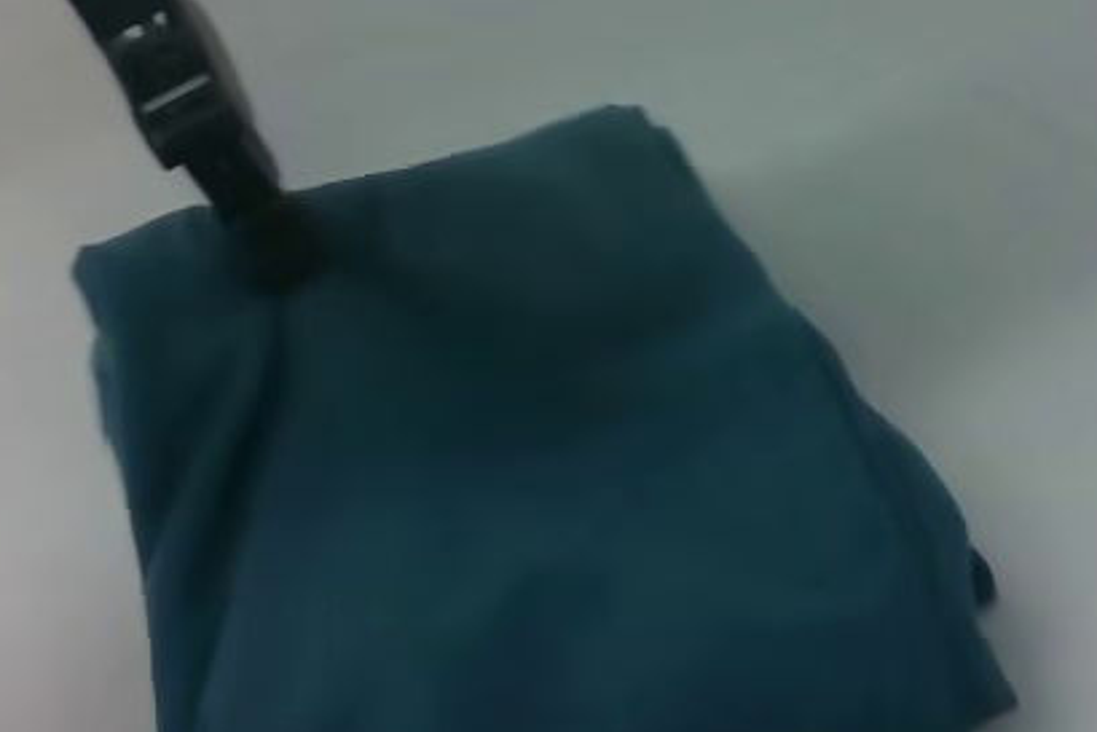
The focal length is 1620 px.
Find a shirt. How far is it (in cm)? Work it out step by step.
Location: (545, 564)
Edge pixels: (148, 618), (941, 483)
Apparent span = sqrt((941 - 148)^2 + (618 - 483)^2) = 804 px
Actual span ≈ 21.5 cm
Depth = focal length * actual span / apparent span = 1620 * 21.5 / 804 = 43.3 cm
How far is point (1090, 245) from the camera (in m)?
0.54
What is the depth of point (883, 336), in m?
0.52
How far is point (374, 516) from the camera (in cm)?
44.2
